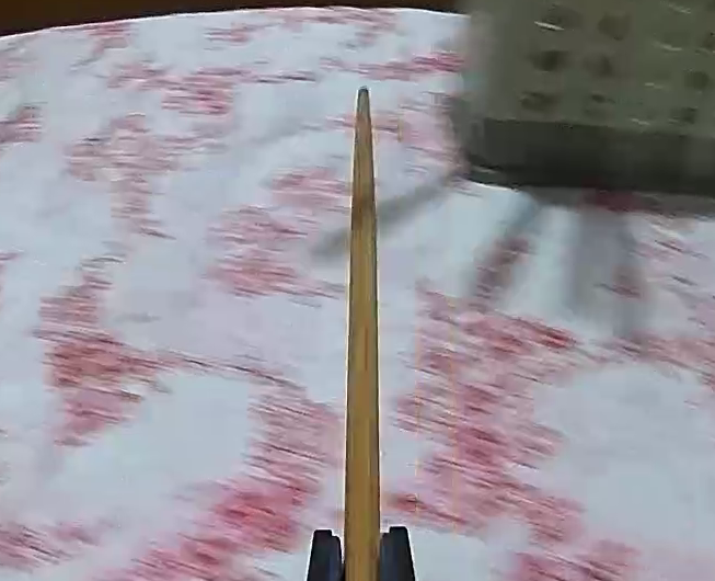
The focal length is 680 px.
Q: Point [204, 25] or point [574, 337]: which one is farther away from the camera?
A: Point [204, 25].
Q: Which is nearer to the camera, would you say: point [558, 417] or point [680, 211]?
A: Point [558, 417].
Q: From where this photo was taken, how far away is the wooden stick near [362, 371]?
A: Approx. 15.1 cm.
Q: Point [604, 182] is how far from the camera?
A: Approx. 22.1 cm.
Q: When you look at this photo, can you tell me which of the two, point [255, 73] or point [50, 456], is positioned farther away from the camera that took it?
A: Point [255, 73].
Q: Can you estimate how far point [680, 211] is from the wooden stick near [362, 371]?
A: Approx. 13.5 cm.
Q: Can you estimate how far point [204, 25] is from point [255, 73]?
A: Approx. 6.5 cm.
